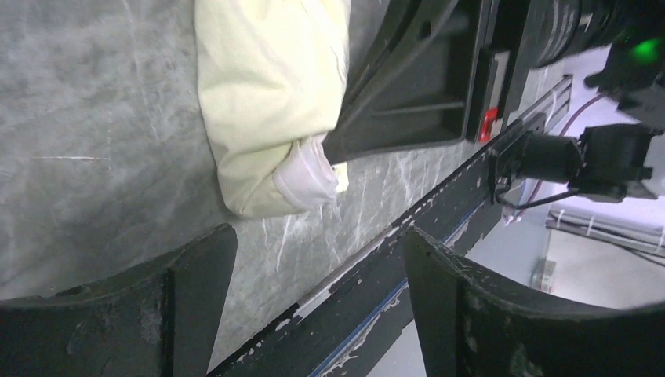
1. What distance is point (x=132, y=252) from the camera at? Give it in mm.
around 140 mm
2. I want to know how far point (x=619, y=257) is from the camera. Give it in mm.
around 811 mm
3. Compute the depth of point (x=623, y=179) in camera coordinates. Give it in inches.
around 14.3 in
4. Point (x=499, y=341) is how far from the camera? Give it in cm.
around 6.4 cm
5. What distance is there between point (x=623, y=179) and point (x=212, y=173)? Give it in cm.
around 42.6 cm
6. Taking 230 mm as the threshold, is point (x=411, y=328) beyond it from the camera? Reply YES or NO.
YES
